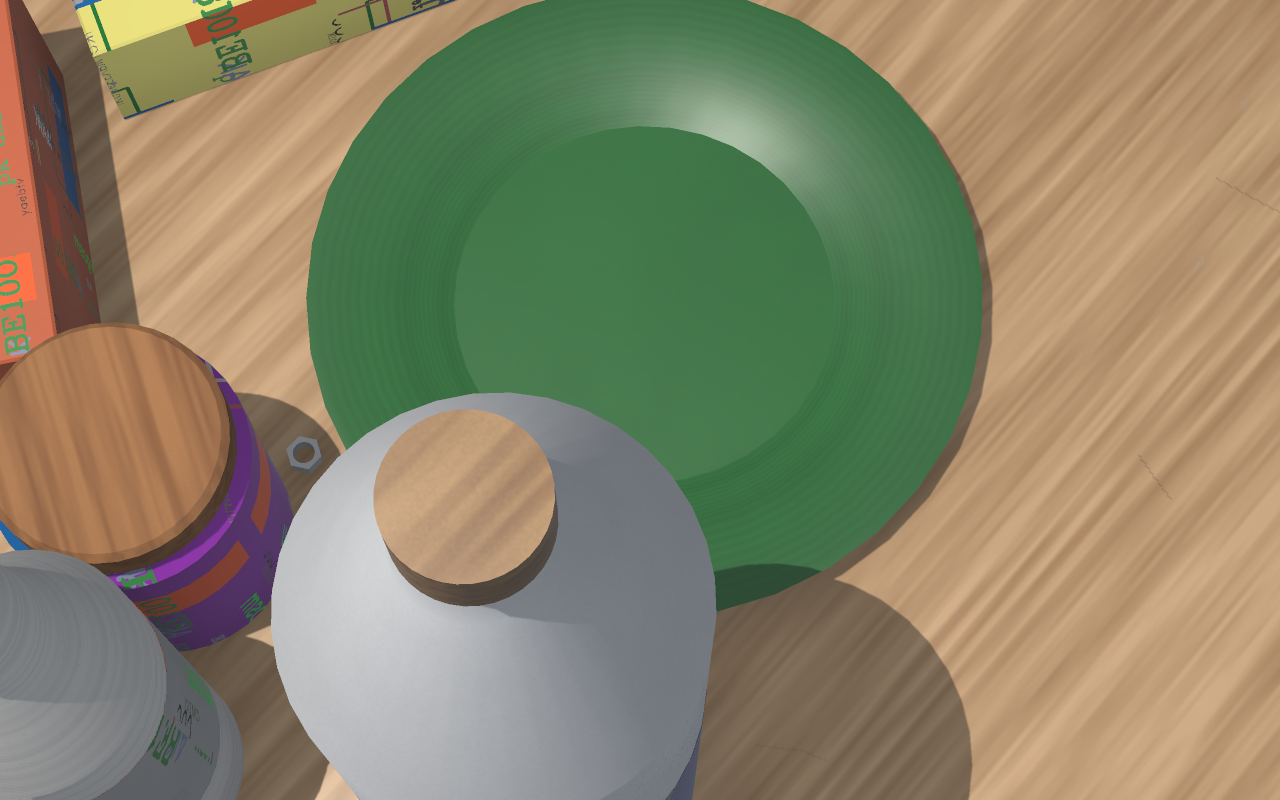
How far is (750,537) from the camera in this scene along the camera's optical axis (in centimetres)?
68.5

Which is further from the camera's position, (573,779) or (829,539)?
(829,539)

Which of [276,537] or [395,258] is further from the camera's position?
[395,258]

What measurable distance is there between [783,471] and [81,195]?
0.789 ft

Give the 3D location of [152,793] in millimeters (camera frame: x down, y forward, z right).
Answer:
(101, 589, -125)

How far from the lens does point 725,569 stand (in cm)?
68.0

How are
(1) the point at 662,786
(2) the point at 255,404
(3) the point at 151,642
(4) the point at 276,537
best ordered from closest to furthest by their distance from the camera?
1. (1) the point at 662,786
2. (3) the point at 151,642
3. (4) the point at 276,537
4. (2) the point at 255,404

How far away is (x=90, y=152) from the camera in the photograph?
0.737 metres

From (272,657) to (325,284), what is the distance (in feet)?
0.378

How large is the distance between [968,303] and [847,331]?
0.125ft

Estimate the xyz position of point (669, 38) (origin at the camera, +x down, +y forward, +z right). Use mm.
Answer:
(-116, 736, 9)

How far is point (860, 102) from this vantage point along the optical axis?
728 millimetres

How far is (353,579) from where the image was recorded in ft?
1.361

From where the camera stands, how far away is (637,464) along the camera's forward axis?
1.479 feet

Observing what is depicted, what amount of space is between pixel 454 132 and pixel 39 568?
24.8cm

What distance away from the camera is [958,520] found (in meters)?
0.699

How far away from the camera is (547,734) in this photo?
423 mm
